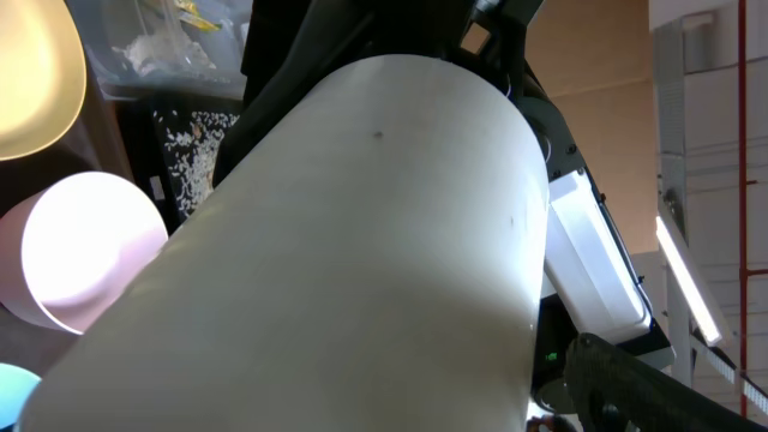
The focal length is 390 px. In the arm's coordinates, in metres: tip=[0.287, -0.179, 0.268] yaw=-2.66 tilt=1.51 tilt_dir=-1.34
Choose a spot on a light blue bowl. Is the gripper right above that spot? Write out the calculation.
Light blue bowl: pixel (19, 382)
Spot straight below the gripper: left of the picture
Gap right in the picture ≈ 0.077 m
Gap up in the picture ≈ 0.054 m
Picture right, in the arm's axes = (cos(yaw), sin(yaw)) = (cos(-2.66), sin(-2.66)) = (-0.886, -0.463)
Picture up, in the arm's axes = (-sin(yaw), cos(yaw)) = (0.463, -0.886)
Move = gap right · picture right + gap up · picture up = 0.077 · (-0.886, -0.463) + 0.054 · (0.463, -0.886) = (-0.043, -0.083) m
Goal = tip + move = (0.287, -0.179) + (-0.043, -0.083) = (0.244, -0.262) m
Distance to move = √((-0.043)² + (-0.083)²) = 0.093 m
Lined up (within 0.02 m)? 0.093 ≥ 0.02, so no
